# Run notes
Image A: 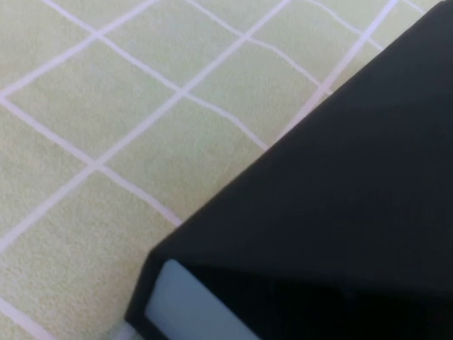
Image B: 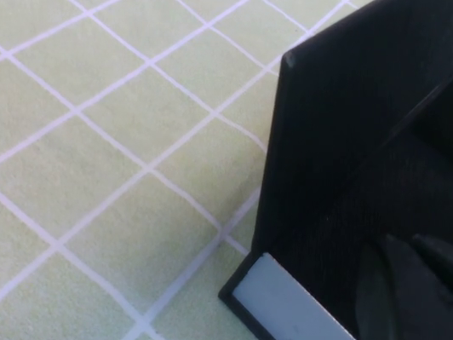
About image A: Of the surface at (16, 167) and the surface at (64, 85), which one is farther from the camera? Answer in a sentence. The surface at (64, 85) is further away.
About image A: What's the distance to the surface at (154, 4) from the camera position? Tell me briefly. Somewhere near 213 mm.
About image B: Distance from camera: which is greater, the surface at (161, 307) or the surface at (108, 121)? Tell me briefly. The surface at (108, 121).
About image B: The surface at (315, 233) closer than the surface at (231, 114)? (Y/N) Y
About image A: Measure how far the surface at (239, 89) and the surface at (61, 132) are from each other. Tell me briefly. Just about 69 mm.
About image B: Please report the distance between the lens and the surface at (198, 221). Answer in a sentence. The depth is 196 mm.
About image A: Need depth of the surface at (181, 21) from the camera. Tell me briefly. Approximately 211 mm.
